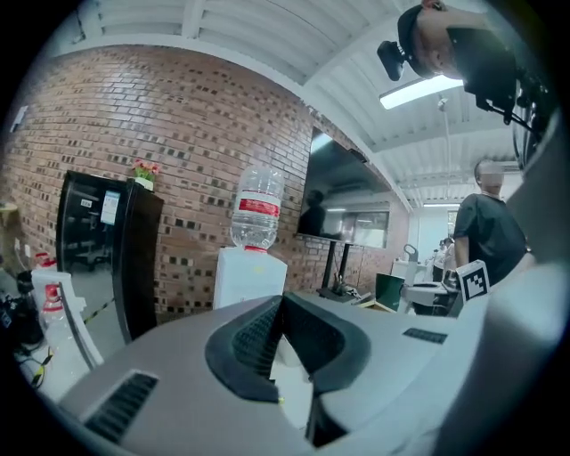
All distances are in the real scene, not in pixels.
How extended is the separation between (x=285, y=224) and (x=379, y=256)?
247.6 centimetres

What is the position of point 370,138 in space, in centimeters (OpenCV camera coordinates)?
(161.8, -169.5, 209.0)

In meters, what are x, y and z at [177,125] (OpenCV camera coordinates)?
(-0.767, -0.706, 0.650)

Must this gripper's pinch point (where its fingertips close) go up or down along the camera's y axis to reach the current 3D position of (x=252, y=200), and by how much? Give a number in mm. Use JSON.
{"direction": "up", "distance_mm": 174}

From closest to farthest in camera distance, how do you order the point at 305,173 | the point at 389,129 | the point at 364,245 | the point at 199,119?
the point at 199,119 → the point at 364,245 → the point at 305,173 → the point at 389,129

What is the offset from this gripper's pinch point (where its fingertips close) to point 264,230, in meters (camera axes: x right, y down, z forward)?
(-0.124, -0.031, 0.550)

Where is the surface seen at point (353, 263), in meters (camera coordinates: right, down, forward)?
(0.984, 0.562, 1.858)

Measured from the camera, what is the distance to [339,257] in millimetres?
1636

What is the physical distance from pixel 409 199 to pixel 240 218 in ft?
19.80

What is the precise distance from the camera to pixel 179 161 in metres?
0.70

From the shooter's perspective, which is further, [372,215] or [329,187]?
[372,215]

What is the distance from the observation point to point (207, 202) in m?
0.82

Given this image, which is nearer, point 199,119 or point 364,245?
point 199,119

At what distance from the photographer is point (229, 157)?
34.61 inches

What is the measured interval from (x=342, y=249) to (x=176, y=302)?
1.79 meters

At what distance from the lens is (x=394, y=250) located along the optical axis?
3126mm

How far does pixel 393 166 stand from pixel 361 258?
257.6 cm

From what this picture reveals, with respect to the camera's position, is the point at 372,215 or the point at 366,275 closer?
the point at 372,215

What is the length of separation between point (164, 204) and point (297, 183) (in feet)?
3.47

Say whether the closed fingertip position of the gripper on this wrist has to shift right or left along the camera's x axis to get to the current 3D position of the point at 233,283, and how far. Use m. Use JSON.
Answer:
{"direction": "left", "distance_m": 0.240}

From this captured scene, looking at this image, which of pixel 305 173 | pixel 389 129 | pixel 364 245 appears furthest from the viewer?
pixel 389 129

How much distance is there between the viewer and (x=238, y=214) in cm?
64.4

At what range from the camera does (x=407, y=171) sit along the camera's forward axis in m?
2.67

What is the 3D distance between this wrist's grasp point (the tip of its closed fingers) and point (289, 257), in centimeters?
111.4

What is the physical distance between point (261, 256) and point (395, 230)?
12.991 feet

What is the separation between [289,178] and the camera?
116.4 cm

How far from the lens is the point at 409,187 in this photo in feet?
9.64
